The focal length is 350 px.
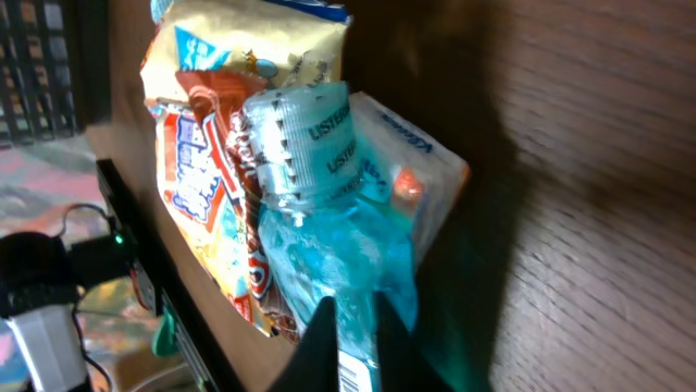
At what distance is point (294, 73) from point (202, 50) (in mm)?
42

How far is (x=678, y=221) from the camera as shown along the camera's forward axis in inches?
3.42

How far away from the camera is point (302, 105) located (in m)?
0.10

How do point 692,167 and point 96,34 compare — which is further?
point 96,34

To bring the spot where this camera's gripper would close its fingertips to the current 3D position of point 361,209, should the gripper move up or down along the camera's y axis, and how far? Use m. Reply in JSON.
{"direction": "up", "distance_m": 0.030}

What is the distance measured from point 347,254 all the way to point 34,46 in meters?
0.49

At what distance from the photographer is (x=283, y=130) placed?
97 mm

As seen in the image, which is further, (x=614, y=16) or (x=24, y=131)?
(x=24, y=131)

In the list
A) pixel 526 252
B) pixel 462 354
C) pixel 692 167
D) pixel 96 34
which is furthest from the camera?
pixel 96 34

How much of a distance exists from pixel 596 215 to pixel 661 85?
0.117 feet

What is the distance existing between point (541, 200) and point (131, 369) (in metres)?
1.71

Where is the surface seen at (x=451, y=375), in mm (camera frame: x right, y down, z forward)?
(45, 76, 148)

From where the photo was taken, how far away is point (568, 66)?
97mm

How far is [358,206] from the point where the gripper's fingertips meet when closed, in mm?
33

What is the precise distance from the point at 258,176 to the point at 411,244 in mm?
51

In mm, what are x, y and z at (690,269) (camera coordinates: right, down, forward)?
(86, 19, 87)

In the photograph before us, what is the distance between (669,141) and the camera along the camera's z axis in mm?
85

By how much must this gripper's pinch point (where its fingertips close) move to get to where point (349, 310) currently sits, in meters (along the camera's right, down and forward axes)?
(0.001, -0.003, 0.001)

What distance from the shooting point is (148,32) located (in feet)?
1.07

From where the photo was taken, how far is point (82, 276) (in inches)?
17.00

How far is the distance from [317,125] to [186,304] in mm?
390

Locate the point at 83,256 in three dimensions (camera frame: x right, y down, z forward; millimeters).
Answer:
(-329, 78, 440)

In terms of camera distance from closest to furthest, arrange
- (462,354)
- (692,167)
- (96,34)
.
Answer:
(692,167) → (462,354) → (96,34)

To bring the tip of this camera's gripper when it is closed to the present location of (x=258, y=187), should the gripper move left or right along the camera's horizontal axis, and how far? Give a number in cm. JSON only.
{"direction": "left", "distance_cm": 2.8}

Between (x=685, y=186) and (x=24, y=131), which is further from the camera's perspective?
(x=24, y=131)

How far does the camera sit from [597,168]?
97mm

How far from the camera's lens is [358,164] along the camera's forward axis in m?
0.11
